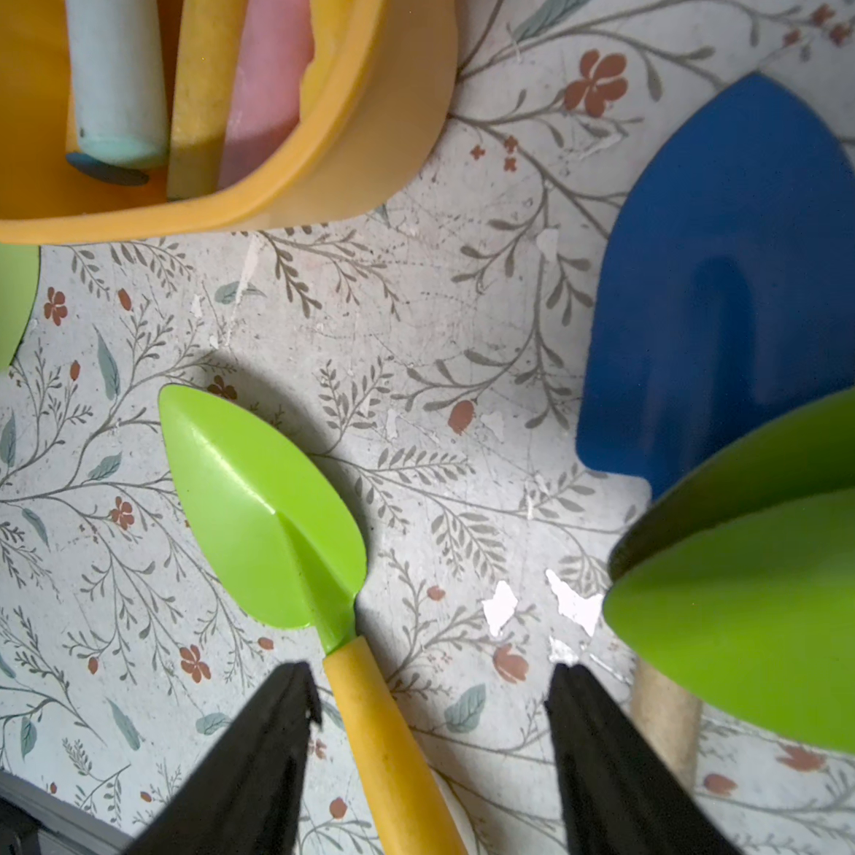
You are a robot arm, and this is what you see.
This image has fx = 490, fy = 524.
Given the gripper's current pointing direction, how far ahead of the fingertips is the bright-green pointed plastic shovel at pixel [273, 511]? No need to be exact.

Around 0.09 m forward.

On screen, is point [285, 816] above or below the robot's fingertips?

Point [285, 816] appears below the robot's fingertips in the frame.

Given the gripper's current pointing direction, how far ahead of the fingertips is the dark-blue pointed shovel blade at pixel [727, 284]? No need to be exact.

Around 0.06 m forward.

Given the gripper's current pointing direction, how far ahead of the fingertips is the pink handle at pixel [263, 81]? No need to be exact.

Around 0.10 m forward.

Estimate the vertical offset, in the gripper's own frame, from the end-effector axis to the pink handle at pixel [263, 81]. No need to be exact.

The gripper's vertical error to the pink handle at pixel [263, 81], expressed in its own frame, is 0.10 m up.

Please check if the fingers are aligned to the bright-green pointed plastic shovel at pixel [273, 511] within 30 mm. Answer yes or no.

No.

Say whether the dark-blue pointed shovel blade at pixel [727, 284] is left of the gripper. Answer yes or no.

No.

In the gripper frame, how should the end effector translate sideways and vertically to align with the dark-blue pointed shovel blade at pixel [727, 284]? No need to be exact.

Move the gripper 0.07 m right and 0.06 m up.

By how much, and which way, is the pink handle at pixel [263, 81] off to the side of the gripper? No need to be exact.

Close to 0.05 m left.

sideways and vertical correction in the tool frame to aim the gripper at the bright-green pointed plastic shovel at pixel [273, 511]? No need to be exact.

Move 0.06 m left and 0.03 m down.

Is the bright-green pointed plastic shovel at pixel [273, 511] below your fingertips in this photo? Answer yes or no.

No.

